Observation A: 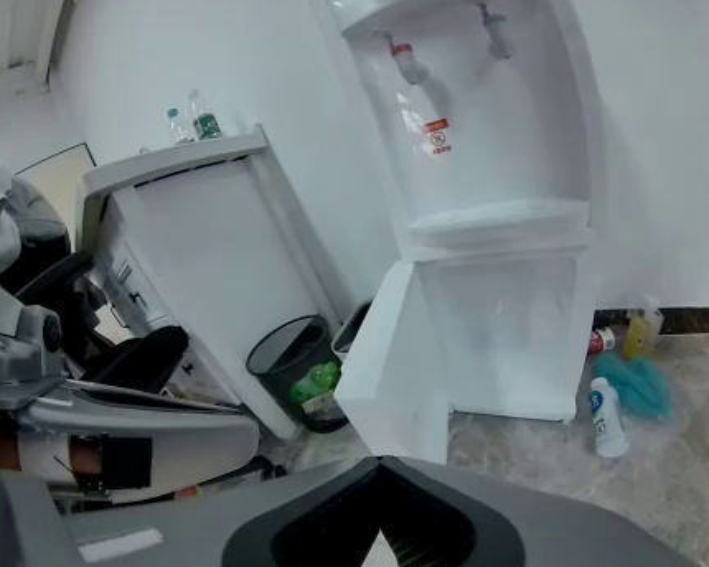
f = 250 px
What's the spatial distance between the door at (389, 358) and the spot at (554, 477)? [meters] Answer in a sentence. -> The distance separating the door at (389, 358) and the spot at (554, 477) is roughly 0.438m.
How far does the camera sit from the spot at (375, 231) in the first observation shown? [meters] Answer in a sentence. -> Seen from the camera, the spot at (375, 231) in the first observation shown lies at a depth of 0.676m.
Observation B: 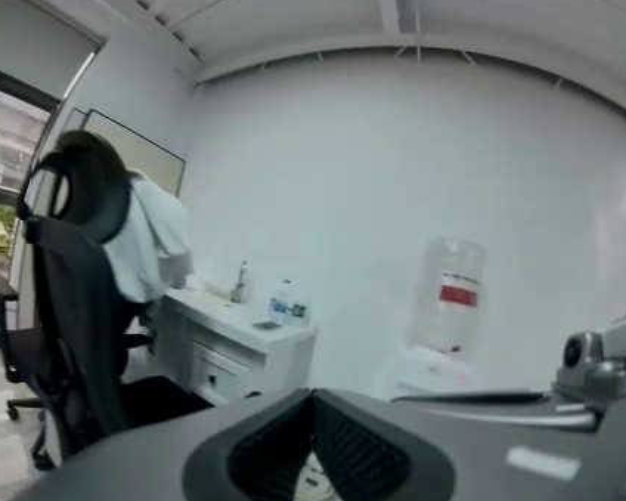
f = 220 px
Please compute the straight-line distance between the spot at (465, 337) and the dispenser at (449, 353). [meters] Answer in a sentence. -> In the real scene, the spot at (465, 337) and the dispenser at (449, 353) are separated by 0.100m, point to point.
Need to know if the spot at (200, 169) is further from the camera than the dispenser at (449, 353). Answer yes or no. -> Yes.
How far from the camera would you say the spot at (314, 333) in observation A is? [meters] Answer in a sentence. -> The spot at (314, 333) in observation A lies at roughly 0.852m from the camera.
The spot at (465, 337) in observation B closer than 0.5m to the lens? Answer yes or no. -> No.
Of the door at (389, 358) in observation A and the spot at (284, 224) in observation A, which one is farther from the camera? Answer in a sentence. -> Comparing the spot at (284, 224) in observation A with the door at (389, 358) in observation A, the object at greater depth is the spot at (284, 224) in observation A.
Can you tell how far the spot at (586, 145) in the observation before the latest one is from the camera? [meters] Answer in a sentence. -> Along the camera's viewing axis, the spot at (586, 145) in the observation before the latest one is 0.199m out.
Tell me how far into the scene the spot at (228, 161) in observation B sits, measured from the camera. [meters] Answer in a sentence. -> From the lens, the spot at (228, 161) in observation B is about 1.523m away.
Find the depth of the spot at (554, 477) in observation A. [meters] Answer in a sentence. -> The camera is separated from the spot at (554, 477) in observation A by 0.281m.
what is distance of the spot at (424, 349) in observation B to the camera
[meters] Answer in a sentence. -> Relative to the camera, the spot at (424, 349) in observation B sits at a depth of 0.796m.
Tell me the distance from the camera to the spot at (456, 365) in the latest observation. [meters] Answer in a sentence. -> From the lens, the spot at (456, 365) in the latest observation is about 0.701m away.
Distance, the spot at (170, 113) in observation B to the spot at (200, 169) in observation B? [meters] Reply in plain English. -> Straight-line distance, the spot at (170, 113) in observation B to the spot at (200, 169) in observation B: 0.789m.
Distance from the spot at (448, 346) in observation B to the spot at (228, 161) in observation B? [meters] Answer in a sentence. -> distance from the spot at (228, 161) in observation B to the spot at (448, 346) in observation B is roughly 1.720m
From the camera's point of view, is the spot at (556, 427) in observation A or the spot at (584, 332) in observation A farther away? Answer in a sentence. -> Of the spot at (584, 332) in observation A and the spot at (556, 427) in observation A, the more remote from the camera is the spot at (556, 427) in observation A.
